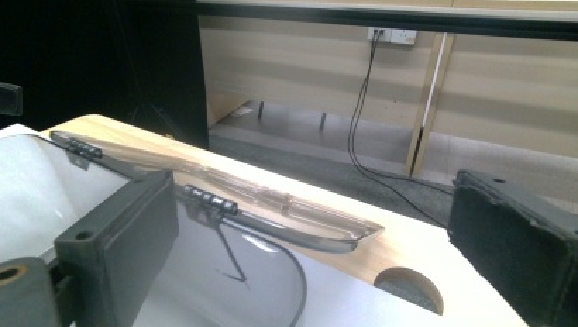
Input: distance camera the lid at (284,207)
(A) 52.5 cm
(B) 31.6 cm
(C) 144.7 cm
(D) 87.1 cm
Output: B
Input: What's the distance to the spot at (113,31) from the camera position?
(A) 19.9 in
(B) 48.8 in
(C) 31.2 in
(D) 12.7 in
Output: B
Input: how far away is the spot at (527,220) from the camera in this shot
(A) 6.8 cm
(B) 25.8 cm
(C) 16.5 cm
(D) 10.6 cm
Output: A
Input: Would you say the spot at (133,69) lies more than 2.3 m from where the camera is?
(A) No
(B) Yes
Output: A
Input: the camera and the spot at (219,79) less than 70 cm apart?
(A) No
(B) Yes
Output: A
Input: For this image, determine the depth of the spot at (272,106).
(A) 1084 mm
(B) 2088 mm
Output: B
